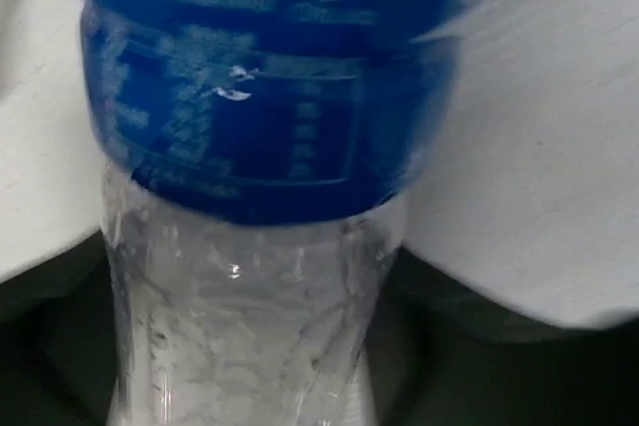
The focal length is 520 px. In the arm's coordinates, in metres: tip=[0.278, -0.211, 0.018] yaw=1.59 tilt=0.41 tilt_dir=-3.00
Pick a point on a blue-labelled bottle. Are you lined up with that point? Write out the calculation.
Blue-labelled bottle: at (256, 290)
Where the gripper would land: (246, 220)
Offset right in the image ≈ 0.005 m
Offset up in the image ≈ 0.006 m, ignoring height (the point only appears below the landing spot because of the viewpoint)
Image right, in the arm's axes = (cos(yaw), sin(yaw)) = (cos(1.59), sin(1.59)) = (-0.019, 1.000)
Image up, in the arm's axes = (-sin(yaw), cos(yaw)) = (-1.000, -0.019)
Move = offset right × image right + offset up × image up = 0.005 × (-0.019, 1.000) + 0.006 × (-1.000, -0.019) = (-0.006, 0.005) m
New position = tip + move = (0.278, -0.211) + (-0.006, 0.005) = (0.272, -0.206) m
Distance to move = √((-0.006)² + 0.005²) = 0.008 m
Lined up (within 0.02 m)? 0.008 < 0.02, so yes
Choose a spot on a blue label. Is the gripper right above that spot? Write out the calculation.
Blue label: at (238, 44)
Where the gripper would land: (246, 220)
Offset right in the image ≈ 0.003 m
Offset up in the image ≈ 0.060 m
Image right, in the arm's axes = (cos(yaw), sin(yaw)) = (cos(1.59), sin(1.59)) = (-0.019, 1.000)
Image up, in the arm's axes = (-sin(yaw), cos(yaw)) = (-1.000, -0.019)
Move = offset right × image right + offset up × image up = 0.003 × (-0.019, 1.000) + 0.060 × (-1.000, -0.019) = (-0.060, 0.002) m
New position = tip + move = (0.278, -0.211) + (-0.060, 0.002) = (0.218, -0.209) m
Distance to move = √((-0.060)² + 0.002²) = 0.060 m
Lined up (within 0.02 m)? 0.060 ≥ 0.02, so no
